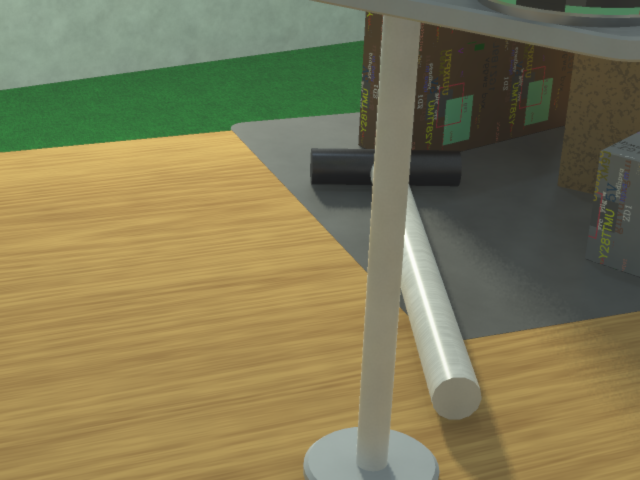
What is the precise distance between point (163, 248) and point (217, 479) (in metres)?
0.254

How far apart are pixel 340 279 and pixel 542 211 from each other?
0.626ft

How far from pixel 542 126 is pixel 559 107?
2.3cm

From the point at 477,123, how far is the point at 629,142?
211 mm

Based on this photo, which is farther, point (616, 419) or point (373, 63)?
point (373, 63)

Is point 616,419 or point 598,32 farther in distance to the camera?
point 616,419

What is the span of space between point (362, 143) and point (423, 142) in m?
0.055

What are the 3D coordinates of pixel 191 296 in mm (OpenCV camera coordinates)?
(-77, 34, 706)

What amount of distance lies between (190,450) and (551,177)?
0.450 m

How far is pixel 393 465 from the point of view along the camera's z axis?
542 mm

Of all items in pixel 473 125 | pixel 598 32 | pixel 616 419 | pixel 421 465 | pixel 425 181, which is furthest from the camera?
pixel 473 125

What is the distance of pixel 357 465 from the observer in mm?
541

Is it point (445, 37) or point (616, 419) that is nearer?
point (616, 419)

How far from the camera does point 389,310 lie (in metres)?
0.504

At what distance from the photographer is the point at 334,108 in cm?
339.3

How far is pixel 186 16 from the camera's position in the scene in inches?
144.96

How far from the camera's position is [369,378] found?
519mm

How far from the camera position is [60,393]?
602 mm

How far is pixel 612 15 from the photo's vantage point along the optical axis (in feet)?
1.211

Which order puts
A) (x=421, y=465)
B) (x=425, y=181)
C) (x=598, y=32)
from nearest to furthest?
1. (x=598, y=32)
2. (x=421, y=465)
3. (x=425, y=181)

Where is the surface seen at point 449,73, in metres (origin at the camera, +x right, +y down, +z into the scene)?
(0.100, -0.129, 0.916)

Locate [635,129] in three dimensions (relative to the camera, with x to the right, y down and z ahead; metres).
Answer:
(0.226, -0.079, 0.849)

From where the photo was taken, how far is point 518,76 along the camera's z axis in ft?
3.172
